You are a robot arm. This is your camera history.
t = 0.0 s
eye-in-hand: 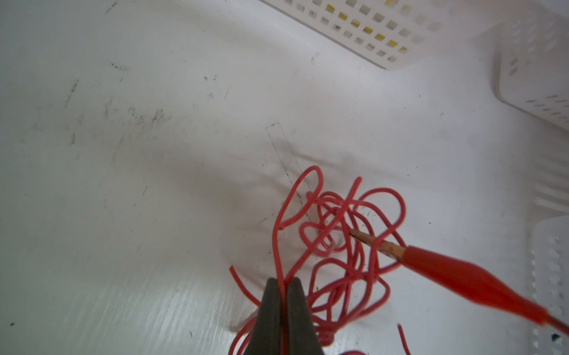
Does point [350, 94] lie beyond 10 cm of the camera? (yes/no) yes
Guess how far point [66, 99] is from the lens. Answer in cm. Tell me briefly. Point [66, 99] is at a depth of 13.3 cm.
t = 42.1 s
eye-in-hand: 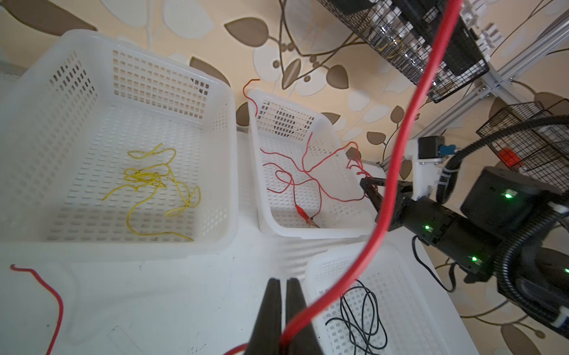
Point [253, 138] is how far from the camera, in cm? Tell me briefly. The estimated depth of point [253, 138] from the camera is 38.7 cm.
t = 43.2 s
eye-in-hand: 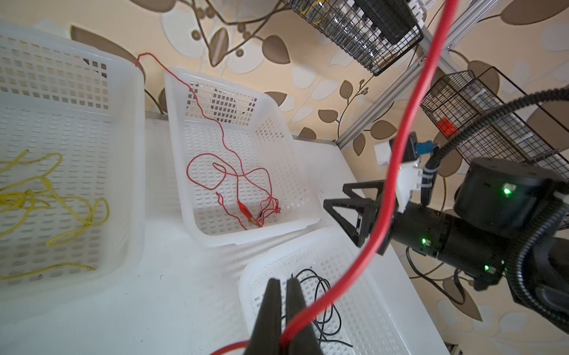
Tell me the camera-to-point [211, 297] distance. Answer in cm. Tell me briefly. Point [211, 297] has a depth from the camera of 32.0 cm.
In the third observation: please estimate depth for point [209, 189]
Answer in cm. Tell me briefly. The camera is separated from point [209, 189] by 40.8 cm.
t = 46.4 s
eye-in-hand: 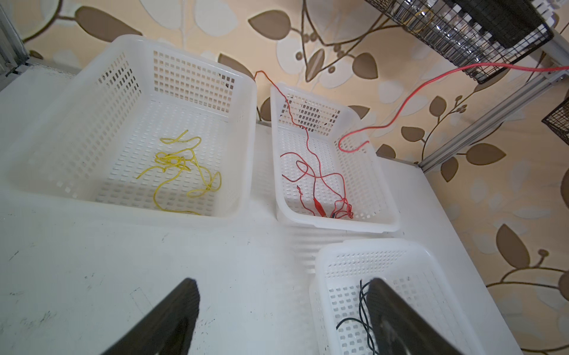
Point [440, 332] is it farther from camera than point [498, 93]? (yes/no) no
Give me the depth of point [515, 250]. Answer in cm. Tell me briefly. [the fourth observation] Along the camera's viewing axis, point [515, 250] is 54.5 cm out.
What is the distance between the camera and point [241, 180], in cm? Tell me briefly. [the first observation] The distance between the lens and point [241, 180] is 14.8 cm.
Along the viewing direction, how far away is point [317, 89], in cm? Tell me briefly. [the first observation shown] The distance between the lens and point [317, 89] is 17.1 cm.
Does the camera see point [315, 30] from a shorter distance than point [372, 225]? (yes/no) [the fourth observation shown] no
